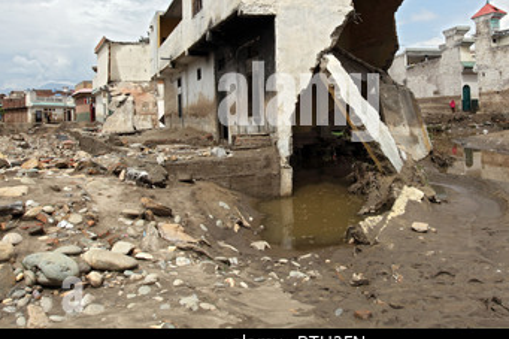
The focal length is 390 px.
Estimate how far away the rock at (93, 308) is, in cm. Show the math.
Opposite edges: (82, 310), (104, 310)
Real size ≈ 17.9 cm
Size in pixels = 104 - 82 = 22 px
Depth = focal length * real size / size in pixels = 390 * 17.9 / 22 = 317.3 cm
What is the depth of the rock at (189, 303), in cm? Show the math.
Opposite edges: (178, 301), (199, 301)
Real size ≈ 17.8 cm
Size in pixels = 199 - 178 = 21 px
Depth = focal length * real size / size in pixels = 390 * 17.8 / 21 = 330.6 cm
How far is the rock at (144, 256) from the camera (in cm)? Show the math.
Opposite edges: (133, 254), (154, 257)
Real size ≈ 22.3 cm
Size in pixels = sqrt((154 - 133)^2 + (257 - 254)^2) = 21 px
Depth = focal length * real size / size in pixels = 390 * 22.3 / 21 = 414.1 cm
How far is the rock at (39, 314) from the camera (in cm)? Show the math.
Opposite edges: (37, 304), (37, 328)
Real size ≈ 17.8 cm
Size in pixels = 328 - 304 = 24 px
Depth = focal length * real size / size in pixels = 390 * 17.8 / 24 = 289.2 cm
